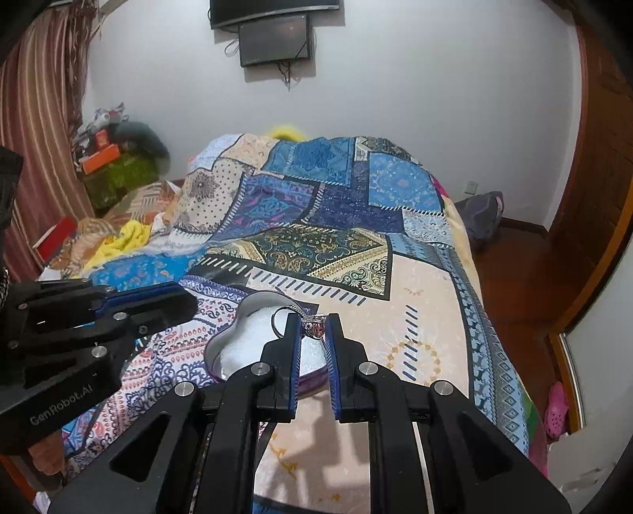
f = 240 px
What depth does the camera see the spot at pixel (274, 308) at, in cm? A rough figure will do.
Maybe 22cm.
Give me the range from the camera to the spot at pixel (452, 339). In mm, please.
211mm or so.
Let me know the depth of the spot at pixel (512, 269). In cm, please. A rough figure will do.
That's 109cm.
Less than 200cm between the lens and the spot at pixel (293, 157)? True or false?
true
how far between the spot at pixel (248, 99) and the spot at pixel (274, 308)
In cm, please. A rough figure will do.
143cm or so.
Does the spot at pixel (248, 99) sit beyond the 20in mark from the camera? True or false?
true
